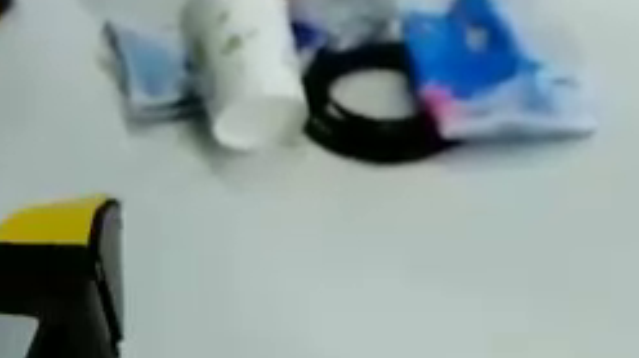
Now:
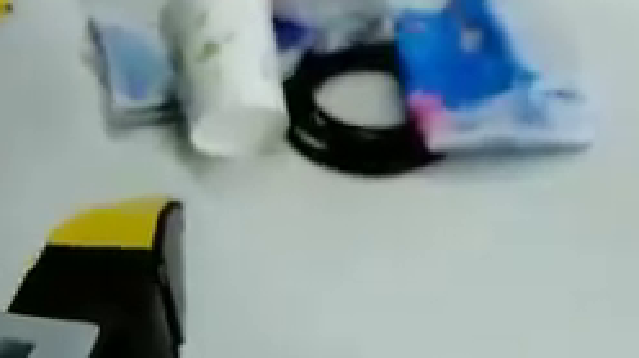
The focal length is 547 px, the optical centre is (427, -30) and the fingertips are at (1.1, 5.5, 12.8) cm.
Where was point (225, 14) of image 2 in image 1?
[246, 11]
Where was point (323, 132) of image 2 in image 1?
[339, 124]
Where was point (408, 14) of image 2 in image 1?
[415, 16]
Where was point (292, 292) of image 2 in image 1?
[314, 273]
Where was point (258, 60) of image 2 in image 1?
[279, 54]
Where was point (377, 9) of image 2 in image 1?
[385, 11]
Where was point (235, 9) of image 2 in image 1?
[256, 7]
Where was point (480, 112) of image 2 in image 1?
[490, 100]
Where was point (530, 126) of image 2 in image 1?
[538, 114]
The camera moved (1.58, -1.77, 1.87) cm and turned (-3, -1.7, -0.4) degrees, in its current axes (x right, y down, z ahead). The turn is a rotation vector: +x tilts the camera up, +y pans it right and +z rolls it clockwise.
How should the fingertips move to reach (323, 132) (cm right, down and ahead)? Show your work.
Same point in image 1: (339, 124)
Lens distortion: small
With the camera's turn undone = (339, 124) rotated by (3, 1.7, 0.4) degrees = (356, 92)
Shift in y = 92 - 132 = -40 px
Pixels from centre = 92 - (-30) = 122 px
Depth = (focal length * move down - pixels from centre * move ahead) / shift = (547 * (-1.77) - 122 * 1.87) / (-40) = (-968.19 - 228.14) / (-40) = -1196.33 / (-40) = 29.9 cm
Right of the camera ≈ -6.0 cm
Down from the camera ≈ 9.3 cm
From the fingertips = (right, down, depth) - fingertips = (-6.0, 9.3, 29.9) - (1.1, 5.5, 12.8) = (-7.1, 3.8, 17.1) cm
If I closed now, would that point be between the fingertips? no
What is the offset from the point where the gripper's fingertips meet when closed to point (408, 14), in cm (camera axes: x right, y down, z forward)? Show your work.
Same point in image 1: (415, 16)
Lens distortion: small
With the camera's turn undone = (415, 16) rotated by (3, 1.7, 0.4) degrees = (431, -13)
Shift in y = -13 - 14 = -27 px
Pixels from centre = -13 - (-30) = 17 px
Depth = (focal length * move down - pixels from centre * move ahead) / shift = (547 * (-1.77) - 17 * 1.87) / (-27) = (-968.19 - 31.79) / (-27) = -999.98 / (-27) = 37.0 cm
Right of the camera = (x - centre x) * depth / focal length = (408 - 427) * 37.0 / 547 = -1.3 cm
Down from the camera = (y - centre y) * depth / focal length = (14 - (-30)) * 37.0 / 547 = 3.0 cm
From the fingertips = (right, down, depth) - fingertips = (-1.3, 3.0, 37.0) - (1.1, 5.5, 12.8) = (-2.4, -2.5, 24.2) cm
If I closed now, would that point be between the fingertips? no
